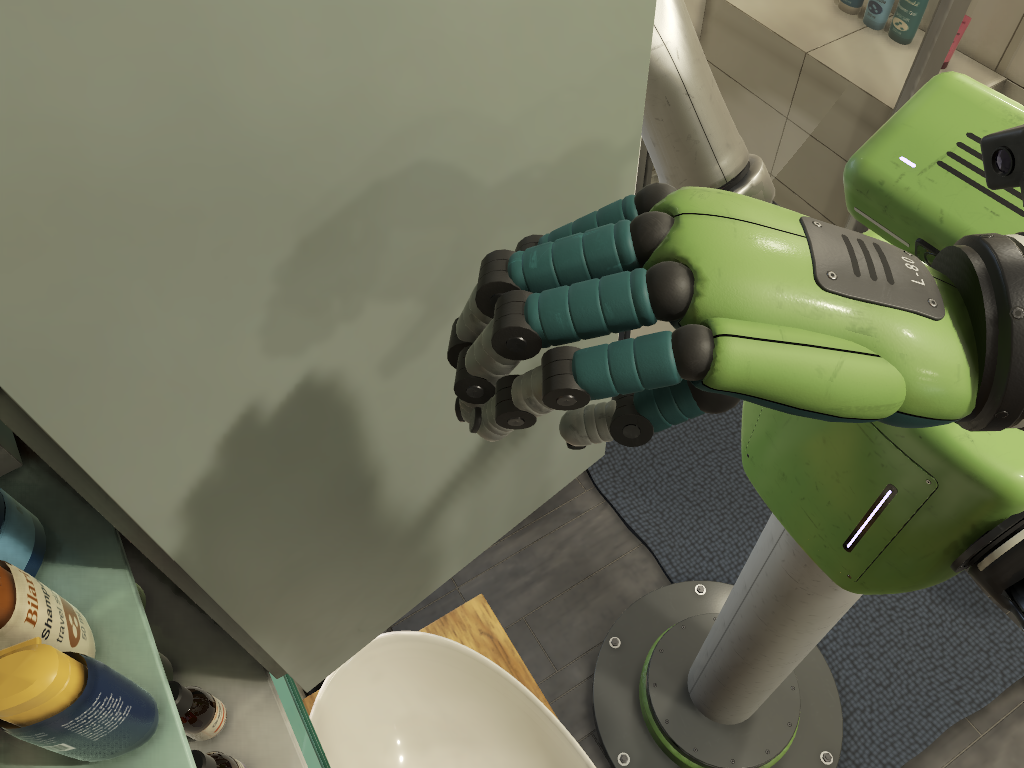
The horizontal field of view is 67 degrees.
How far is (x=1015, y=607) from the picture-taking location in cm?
61.5

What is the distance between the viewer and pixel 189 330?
297 millimetres

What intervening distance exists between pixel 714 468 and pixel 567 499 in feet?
1.33

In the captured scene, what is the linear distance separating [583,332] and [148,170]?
0.15 metres

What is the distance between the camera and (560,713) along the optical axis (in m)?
1.74

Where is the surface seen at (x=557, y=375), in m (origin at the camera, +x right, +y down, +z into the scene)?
(0.013, -0.002, 0.215)

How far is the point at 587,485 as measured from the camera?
207.2 cm

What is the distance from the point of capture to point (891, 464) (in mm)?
654

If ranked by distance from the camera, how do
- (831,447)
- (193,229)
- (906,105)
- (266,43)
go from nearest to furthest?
1. (266,43)
2. (193,229)
3. (906,105)
4. (831,447)

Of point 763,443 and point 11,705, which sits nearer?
point 11,705

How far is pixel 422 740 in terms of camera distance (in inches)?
40.22

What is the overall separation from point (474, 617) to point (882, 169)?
879 mm

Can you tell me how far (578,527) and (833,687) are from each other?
682mm

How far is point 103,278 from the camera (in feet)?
0.85

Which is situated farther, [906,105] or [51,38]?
[906,105]

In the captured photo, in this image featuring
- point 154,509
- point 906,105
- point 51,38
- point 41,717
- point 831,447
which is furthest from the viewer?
point 831,447

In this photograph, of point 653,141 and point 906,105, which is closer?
point 906,105

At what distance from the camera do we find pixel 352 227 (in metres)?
0.32

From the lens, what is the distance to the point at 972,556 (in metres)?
0.63

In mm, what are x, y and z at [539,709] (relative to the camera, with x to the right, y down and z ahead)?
(33, 390, 928)

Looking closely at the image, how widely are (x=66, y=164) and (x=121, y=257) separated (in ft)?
0.12

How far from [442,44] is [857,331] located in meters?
0.18

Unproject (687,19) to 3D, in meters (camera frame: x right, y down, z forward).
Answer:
(0.156, -0.325, 0.689)
